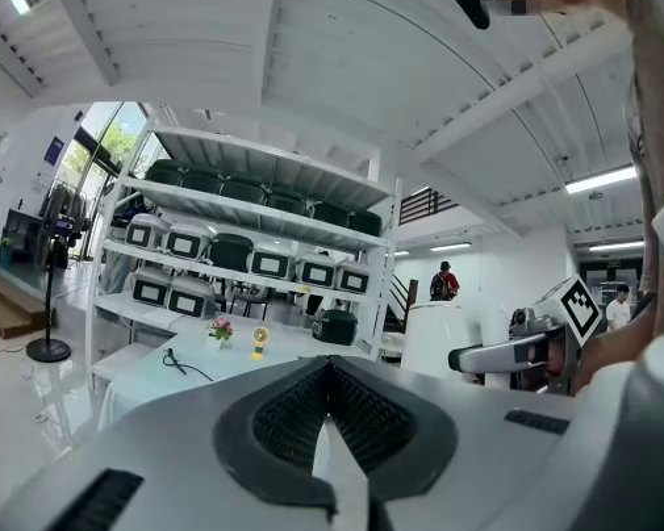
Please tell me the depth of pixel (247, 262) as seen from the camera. 129.2 centimetres.
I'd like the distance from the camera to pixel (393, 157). 211.0 centimetres.
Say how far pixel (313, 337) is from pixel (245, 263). 81.4 centimetres.
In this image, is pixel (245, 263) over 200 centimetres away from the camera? No.
